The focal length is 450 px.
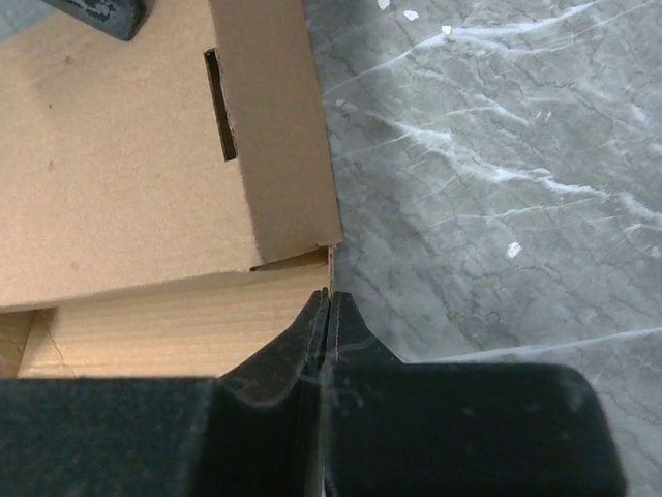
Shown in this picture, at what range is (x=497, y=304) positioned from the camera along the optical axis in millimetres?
149

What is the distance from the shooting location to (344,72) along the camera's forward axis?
0.159m

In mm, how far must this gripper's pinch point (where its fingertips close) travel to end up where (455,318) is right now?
43

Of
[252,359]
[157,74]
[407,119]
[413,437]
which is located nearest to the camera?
[413,437]

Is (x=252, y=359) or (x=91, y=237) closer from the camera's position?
(x=252, y=359)

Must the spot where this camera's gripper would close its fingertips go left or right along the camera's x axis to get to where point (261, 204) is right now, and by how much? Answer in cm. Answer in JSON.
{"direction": "left", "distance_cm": 2.1}

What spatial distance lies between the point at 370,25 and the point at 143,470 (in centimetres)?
15.5

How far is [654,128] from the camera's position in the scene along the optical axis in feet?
0.403

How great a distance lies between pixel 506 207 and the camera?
0.469 feet

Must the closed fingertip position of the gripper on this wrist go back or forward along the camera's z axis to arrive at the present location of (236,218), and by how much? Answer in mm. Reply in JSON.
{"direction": "back", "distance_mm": 25}

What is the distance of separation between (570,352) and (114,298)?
19.9 cm

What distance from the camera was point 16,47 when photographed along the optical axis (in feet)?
0.511

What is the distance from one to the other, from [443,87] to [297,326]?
3.63 inches

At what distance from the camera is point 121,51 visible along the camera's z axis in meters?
0.135

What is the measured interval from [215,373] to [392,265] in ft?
0.314

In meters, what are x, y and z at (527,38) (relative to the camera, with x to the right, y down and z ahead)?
(0.060, -0.064, 0.133)

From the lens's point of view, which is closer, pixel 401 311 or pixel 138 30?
pixel 138 30

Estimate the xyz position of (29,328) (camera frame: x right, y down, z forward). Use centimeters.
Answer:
(-16.3, 4.3, 24.9)

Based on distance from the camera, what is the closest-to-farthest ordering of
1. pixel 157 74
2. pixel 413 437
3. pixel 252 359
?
pixel 413 437 → pixel 252 359 → pixel 157 74

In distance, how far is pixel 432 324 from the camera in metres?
0.159

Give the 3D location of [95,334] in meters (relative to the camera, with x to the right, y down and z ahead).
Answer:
(-0.118, 0.043, 0.231)

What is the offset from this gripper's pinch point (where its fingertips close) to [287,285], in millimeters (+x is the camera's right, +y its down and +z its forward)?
(-19, -3, 31)

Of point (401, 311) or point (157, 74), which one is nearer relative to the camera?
point (157, 74)

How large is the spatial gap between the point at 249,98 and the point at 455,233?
0.079m

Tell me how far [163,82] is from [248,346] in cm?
10.9

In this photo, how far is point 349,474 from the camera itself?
2.9 cm

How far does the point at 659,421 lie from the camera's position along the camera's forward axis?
13.3 centimetres
